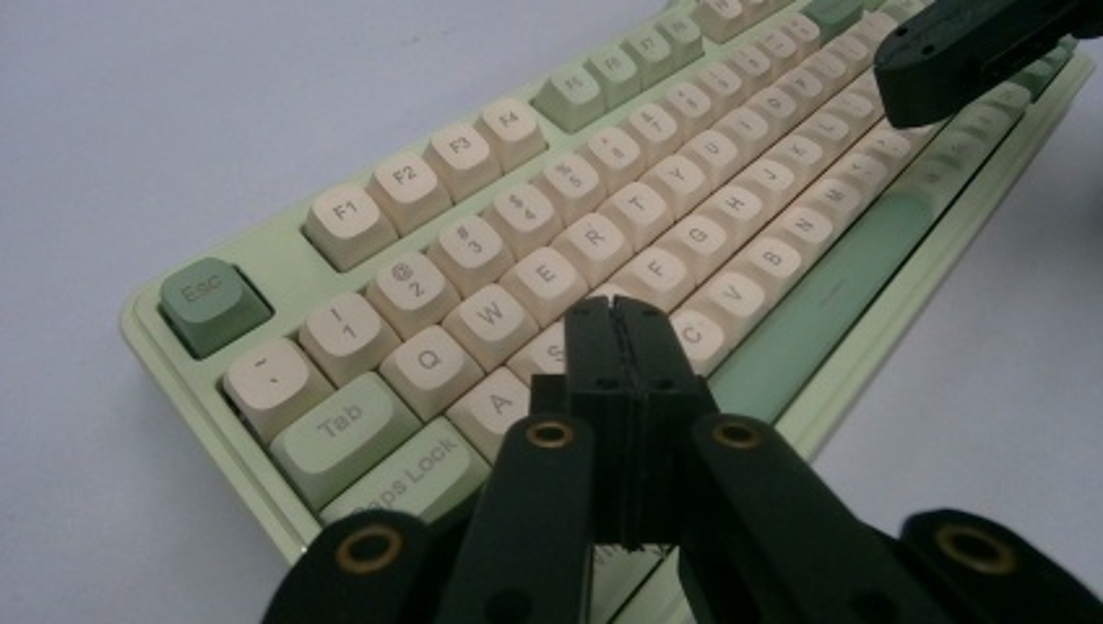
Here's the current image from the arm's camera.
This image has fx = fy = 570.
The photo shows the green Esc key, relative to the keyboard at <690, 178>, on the left.
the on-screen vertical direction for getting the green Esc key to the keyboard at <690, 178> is up
